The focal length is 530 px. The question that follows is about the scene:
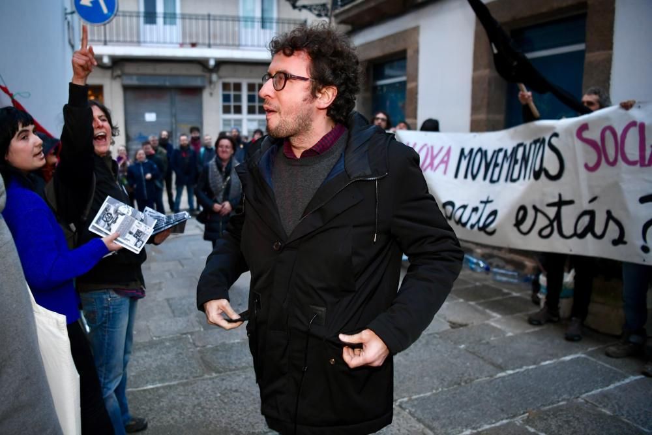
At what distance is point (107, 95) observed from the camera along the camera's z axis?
60.6 ft

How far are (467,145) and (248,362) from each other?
10.8 ft

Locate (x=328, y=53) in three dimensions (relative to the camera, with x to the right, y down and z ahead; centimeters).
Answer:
(1, -61, 195)

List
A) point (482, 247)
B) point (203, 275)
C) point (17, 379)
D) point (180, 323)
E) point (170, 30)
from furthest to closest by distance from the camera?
point (170, 30)
point (482, 247)
point (180, 323)
point (203, 275)
point (17, 379)

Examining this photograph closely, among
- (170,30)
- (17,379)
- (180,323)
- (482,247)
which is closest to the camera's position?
(17,379)

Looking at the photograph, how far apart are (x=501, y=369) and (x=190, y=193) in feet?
34.7

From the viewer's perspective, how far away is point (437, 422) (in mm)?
3127

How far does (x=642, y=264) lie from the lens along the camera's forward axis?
13.0ft

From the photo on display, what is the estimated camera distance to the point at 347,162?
1.82m

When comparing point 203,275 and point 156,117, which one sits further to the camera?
point 156,117

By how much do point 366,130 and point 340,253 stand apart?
1.60 feet

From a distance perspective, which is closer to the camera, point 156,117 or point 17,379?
point 17,379

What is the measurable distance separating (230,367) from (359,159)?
8.37 feet

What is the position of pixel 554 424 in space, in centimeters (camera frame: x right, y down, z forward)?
(134, 121, 309)

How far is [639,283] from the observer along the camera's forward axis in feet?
13.2

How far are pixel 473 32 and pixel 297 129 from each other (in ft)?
18.3

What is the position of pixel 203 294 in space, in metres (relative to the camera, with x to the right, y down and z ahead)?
(-0.45, 0.28, 1.94)

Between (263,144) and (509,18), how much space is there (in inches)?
204

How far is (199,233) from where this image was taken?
9.77 meters

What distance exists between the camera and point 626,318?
4105 millimetres

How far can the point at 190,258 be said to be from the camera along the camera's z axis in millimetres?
7602

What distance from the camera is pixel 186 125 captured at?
19.4 m
